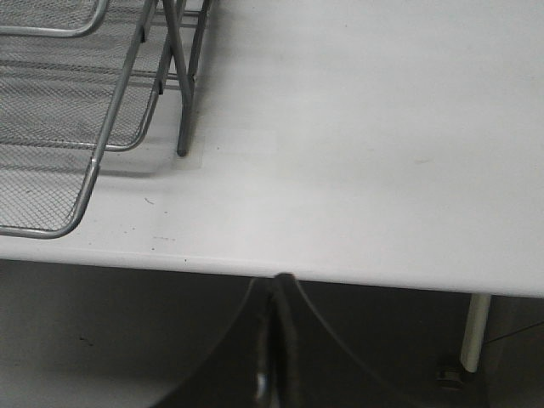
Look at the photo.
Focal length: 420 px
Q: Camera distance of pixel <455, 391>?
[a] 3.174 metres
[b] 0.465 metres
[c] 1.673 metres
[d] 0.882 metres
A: [d]
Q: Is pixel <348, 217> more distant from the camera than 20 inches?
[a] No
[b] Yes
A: [a]
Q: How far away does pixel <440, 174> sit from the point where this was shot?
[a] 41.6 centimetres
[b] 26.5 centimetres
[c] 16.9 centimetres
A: [a]
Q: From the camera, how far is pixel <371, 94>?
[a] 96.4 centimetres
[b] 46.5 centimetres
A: [b]
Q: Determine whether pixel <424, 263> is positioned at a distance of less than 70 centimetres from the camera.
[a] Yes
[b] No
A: [a]
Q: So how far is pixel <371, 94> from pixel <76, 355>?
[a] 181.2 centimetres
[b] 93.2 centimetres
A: [b]
